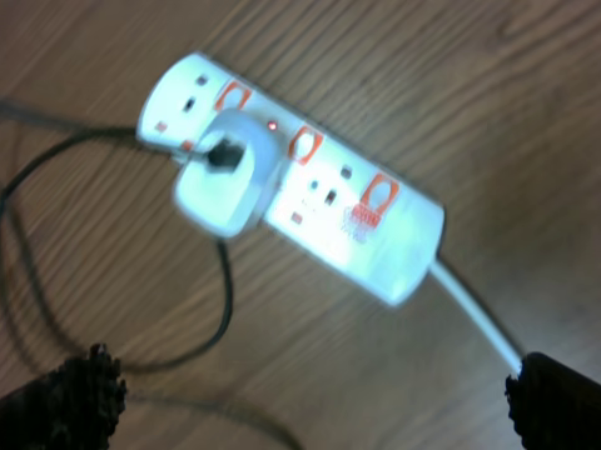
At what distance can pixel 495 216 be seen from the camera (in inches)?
9.49

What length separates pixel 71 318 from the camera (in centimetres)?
34.2

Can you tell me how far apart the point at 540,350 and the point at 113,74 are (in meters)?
0.346

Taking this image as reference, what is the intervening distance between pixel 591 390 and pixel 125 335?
0.328 m

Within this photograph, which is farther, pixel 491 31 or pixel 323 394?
pixel 323 394

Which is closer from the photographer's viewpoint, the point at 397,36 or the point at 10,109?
the point at 397,36

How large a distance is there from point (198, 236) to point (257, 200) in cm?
9.0

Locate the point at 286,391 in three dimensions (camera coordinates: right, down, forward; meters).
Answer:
(-0.010, 0.122, 0.298)

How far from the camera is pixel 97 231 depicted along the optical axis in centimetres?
32.4

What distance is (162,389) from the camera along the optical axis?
328mm

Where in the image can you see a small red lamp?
(271,125)

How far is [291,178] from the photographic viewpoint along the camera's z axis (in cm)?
24.5

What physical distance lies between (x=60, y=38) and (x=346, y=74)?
0.716ft

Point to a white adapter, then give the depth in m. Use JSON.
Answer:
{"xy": [224, 188], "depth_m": 0.226}

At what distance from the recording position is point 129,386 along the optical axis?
0.336 meters

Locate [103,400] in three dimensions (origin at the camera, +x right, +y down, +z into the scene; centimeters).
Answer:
(-4.3, 3.8, 9.0)

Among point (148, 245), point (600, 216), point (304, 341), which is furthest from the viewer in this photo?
point (148, 245)

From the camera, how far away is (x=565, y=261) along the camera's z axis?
0.768 ft

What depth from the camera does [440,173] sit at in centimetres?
24.6

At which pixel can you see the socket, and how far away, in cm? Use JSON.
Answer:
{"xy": [357, 219], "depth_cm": 23.8}
